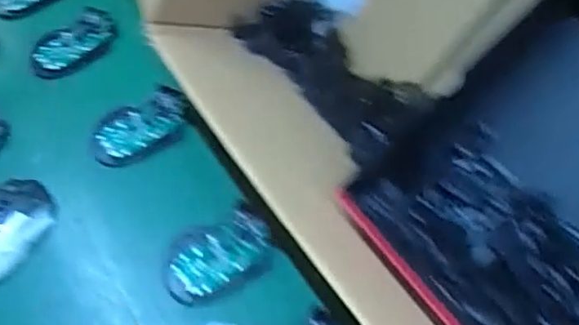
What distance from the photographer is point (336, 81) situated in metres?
0.608

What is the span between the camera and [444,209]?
48.2 cm

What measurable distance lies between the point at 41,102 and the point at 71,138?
71 mm

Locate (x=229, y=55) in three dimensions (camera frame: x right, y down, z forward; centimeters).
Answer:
(-6.5, -11.7, 62.5)

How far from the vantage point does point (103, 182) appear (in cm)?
59.9

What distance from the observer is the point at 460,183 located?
0.475 metres

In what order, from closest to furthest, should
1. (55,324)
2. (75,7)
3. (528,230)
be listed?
(528,230)
(55,324)
(75,7)

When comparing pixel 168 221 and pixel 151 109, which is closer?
pixel 168 221

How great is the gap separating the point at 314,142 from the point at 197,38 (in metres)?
0.166

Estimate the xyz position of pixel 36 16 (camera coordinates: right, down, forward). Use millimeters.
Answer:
(-330, -191, 712)

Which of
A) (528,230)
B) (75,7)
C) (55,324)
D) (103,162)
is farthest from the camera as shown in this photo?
(75,7)

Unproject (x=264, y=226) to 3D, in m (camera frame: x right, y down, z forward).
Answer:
(-0.026, 0.061, 0.567)

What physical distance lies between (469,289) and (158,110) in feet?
1.167

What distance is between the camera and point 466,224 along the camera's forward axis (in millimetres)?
478

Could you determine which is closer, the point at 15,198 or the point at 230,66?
the point at 15,198

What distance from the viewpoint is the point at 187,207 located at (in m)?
0.583

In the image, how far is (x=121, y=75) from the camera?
2.202ft

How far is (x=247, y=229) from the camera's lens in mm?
566

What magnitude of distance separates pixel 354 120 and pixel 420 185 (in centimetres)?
11.9

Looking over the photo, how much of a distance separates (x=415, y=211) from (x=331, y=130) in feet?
0.447

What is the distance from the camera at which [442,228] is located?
48.3cm

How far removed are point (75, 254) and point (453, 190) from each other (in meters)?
0.352

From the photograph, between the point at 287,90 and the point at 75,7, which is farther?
the point at 75,7
